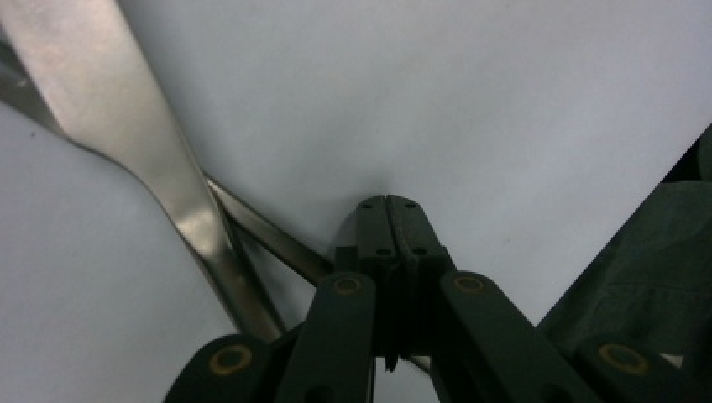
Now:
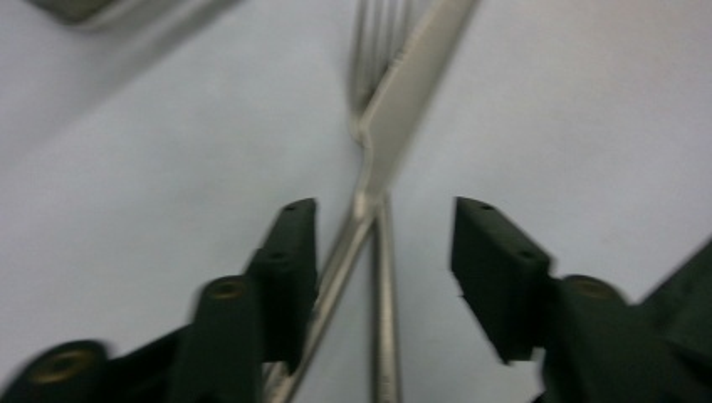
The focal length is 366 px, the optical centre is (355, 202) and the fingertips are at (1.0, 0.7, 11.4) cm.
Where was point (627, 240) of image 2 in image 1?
[534, 234]
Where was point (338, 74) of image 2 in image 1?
out of view
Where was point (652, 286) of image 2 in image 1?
[569, 286]
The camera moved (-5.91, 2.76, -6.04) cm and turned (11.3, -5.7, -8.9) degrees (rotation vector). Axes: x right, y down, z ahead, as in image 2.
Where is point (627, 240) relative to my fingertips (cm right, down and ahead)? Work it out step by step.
In image 1: (534, 234)
Lens distortion: small
With the camera's turn undone = (534, 234) rotated by (-11.3, 5.7, 8.9) degrees = (578, 347)
Shift in y = 347 − 240 = 107 px
Pixels from centre = 347 − 202 = 145 px
Depth = (focal length × move down − pixels from centre × move ahead) / shift = (366 × 2.76 − 145 × (-6.04)) / 107 = (1010.16 − (-875.8)) / 107 = 1885.96 / 107 = 17.6 cm
Right of the camera ≈ 13.2 cm
Down from the camera ≈ 1.9 cm
Offset = (right, down, depth) − fingertips = (13.2, 1.9, 17.6) − (1.0, 0.7, 11.4) = (12.2, 1.2, 6.2) cm
Would the fingertips close on that exact spot? no
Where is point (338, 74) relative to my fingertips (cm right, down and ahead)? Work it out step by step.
In image 1: out of view, so can't triangulate
Estimated depth ≈ 15.2 cm
Right of the camera = (x − centre x) × depth / focal length = (338 − 355) × 15.2 / 366 = -0.7 cm
Down from the camera = (y − centre y) × depth / focal length = (74 − 202) × 15.2 / 366 = -5.3 cm
Offset = (right, down, depth) − fingertips = (-0.7, -5.3, 15.2) − (1.0, 0.7, 11.4) = (-1.7, -6.0, 3.8) cm
Would the fingertips close on that exact spot? no
